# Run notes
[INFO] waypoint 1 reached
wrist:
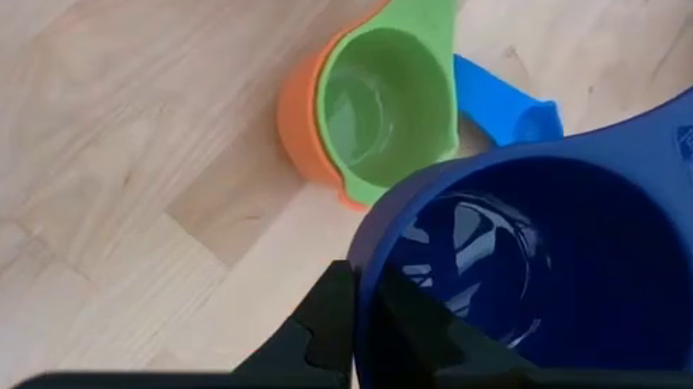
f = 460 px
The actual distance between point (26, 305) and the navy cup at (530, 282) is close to 20.0 cm.
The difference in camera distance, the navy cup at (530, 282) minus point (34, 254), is -4.8 cm.
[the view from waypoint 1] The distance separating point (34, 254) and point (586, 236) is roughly 20.9 cm.
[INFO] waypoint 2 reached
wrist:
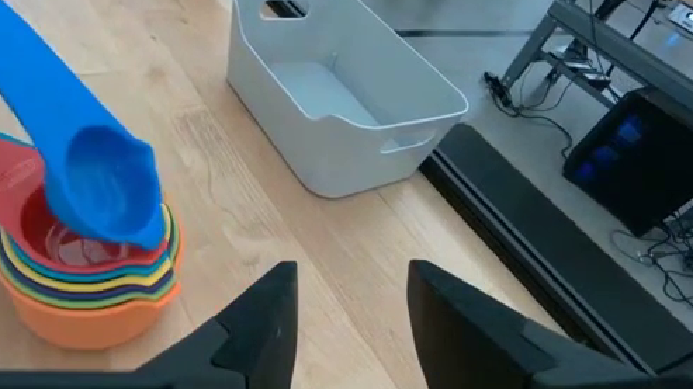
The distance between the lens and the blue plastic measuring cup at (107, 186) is 19.1 cm.
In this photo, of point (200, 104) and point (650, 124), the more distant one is point (650, 124).
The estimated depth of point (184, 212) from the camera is 30.4 cm.
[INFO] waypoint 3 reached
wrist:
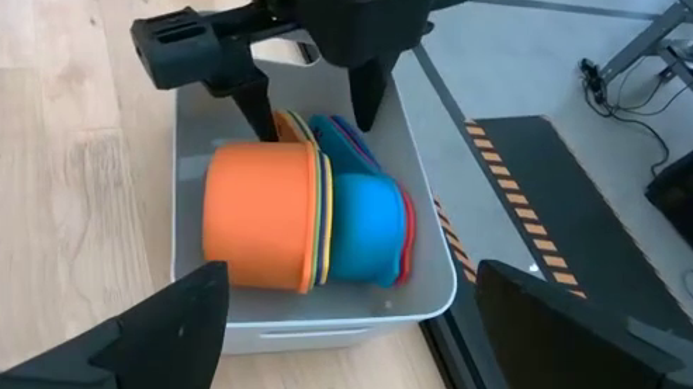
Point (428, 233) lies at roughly 25.4 cm from the camera.
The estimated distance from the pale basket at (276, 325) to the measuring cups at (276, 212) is 5.6 cm.
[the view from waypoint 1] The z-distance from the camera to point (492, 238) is 13.6 cm.
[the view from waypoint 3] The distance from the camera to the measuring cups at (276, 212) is 22.5 cm.
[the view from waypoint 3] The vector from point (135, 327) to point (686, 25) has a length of 274.4 cm.
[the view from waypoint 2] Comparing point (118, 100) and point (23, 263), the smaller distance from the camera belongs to point (23, 263).
